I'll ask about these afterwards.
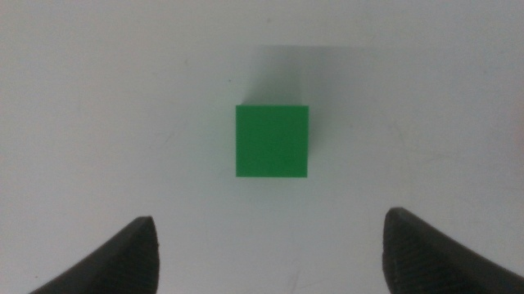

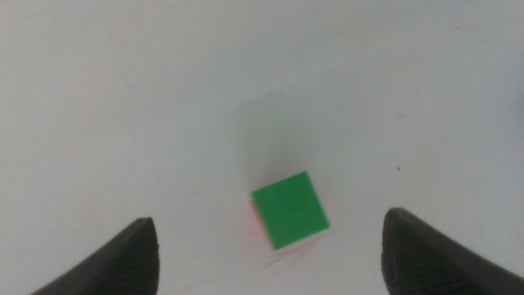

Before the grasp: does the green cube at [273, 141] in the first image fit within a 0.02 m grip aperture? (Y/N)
N.
